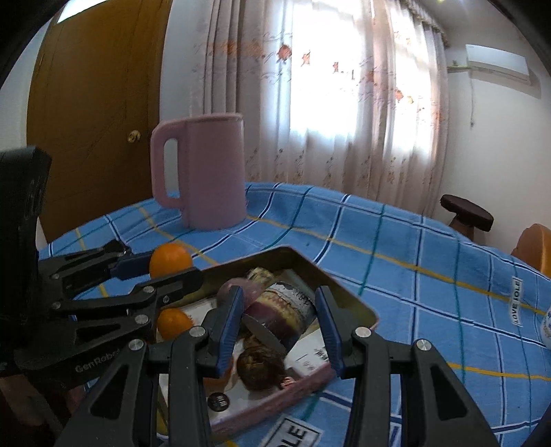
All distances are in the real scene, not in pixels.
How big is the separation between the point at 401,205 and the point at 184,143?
1.929m

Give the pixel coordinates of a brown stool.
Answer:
(466, 214)

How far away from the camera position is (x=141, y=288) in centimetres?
10.3

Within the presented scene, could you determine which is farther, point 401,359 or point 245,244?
point 245,244

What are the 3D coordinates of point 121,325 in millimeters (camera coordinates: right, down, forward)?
(-71, 40, 71)

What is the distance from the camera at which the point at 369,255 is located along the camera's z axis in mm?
314

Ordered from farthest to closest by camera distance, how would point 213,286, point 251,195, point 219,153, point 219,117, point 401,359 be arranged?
point 251,195 > point 219,153 > point 219,117 > point 213,286 > point 401,359

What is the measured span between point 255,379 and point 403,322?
0.582 ft

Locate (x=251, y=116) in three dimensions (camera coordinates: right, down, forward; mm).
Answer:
(-121, -566, 877)

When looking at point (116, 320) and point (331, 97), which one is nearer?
point (116, 320)

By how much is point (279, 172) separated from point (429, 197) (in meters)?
1.814

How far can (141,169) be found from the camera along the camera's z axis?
0.835 metres

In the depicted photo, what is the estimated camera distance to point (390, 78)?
3.308 ft

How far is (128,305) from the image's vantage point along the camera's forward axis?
0.086 m

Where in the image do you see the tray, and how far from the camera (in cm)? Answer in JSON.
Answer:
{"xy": [344, 299], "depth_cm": 19.4}

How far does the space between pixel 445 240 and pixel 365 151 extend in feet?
3.620

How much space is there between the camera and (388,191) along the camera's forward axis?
4.881 feet

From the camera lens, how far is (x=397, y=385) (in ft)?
0.437

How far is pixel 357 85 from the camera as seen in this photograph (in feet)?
3.327
